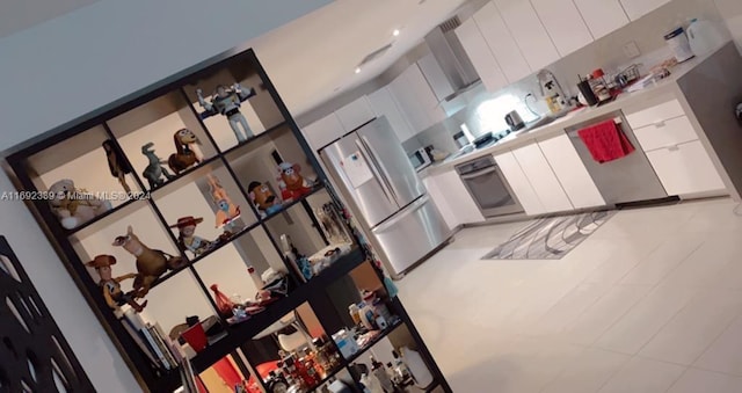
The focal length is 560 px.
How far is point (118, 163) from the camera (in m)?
2.62
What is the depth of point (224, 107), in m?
2.85
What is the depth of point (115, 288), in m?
2.55
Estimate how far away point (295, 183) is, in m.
2.96
